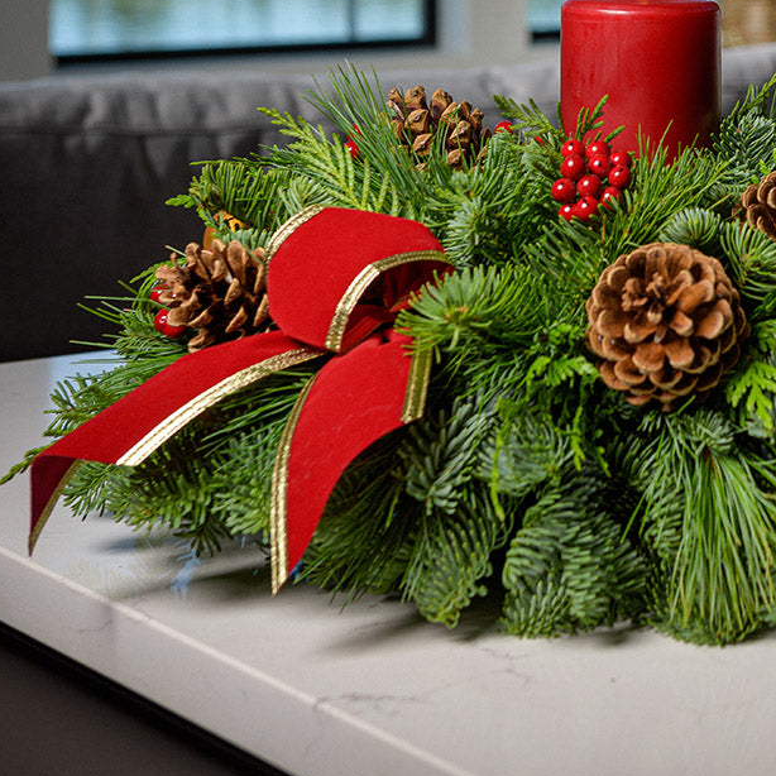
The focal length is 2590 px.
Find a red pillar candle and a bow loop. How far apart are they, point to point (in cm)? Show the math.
Red pillar candle: at (642, 60), depth ≈ 125.3 cm
Bow loop: at (314, 325), depth ≈ 119.3 cm
Offset in the image plane ≈ 19.7 cm
Depth offset = 125.3 − 119.3 = 6.0 cm
Total distance = √(offset in the image plane² + depth offset²) = √(19.7² + 6.0²) = 20.6 cm
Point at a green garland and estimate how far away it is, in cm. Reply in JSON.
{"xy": [579, 446], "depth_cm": 112.8}
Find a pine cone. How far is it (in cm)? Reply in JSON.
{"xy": [664, 325], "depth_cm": 112.2}
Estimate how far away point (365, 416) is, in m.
1.14
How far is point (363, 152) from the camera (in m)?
1.31
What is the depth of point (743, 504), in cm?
112.8
